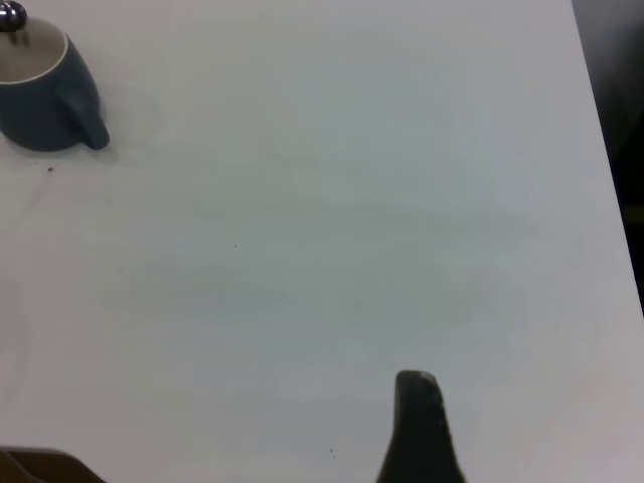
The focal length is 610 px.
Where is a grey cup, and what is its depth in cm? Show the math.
Location: (40, 101)
Edge pixels: (54, 26), (54, 150)
Apparent span = 150 - 26 = 124 px
Real span ~ 10.9 cm
Depth = focal length * real span / apparent span = 610 * 10.9 / 124 = 53.6 cm
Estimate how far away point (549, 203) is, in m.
0.551
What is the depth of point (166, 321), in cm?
49.0
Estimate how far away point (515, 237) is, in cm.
53.4
